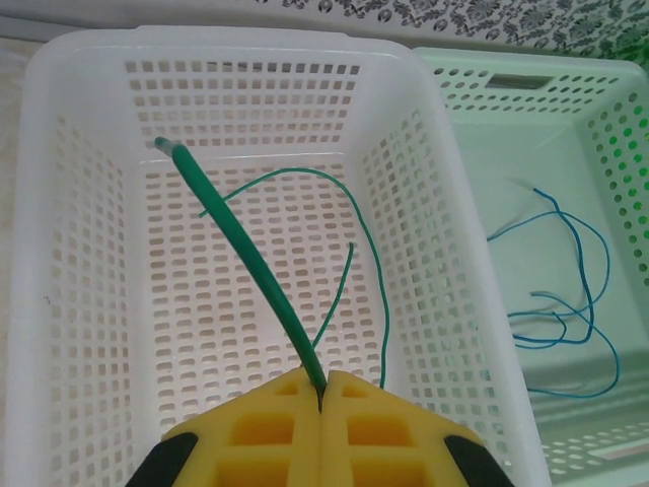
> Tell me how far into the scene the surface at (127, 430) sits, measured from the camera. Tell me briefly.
The z-distance from the camera to the surface at (127, 430) is 26.1 centimeters.
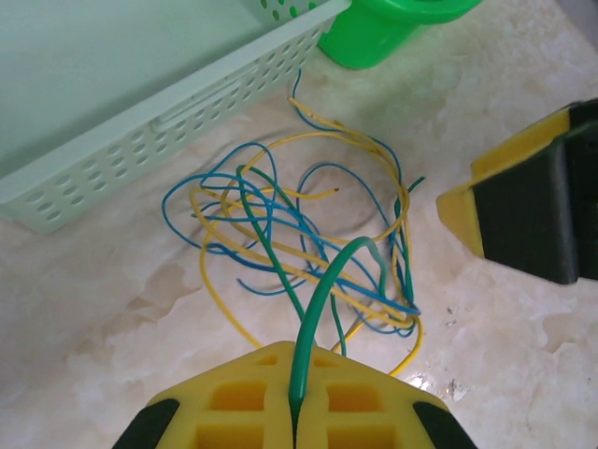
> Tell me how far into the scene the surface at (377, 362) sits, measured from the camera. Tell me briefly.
The z-distance from the camera to the surface at (377, 362) is 25.1 centimeters.
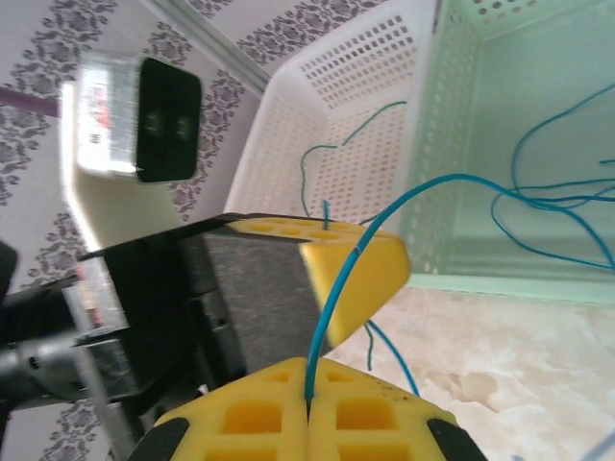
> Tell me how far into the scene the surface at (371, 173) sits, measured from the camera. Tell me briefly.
The z-distance from the camera to the surface at (371, 173) is 47.7 centimeters.
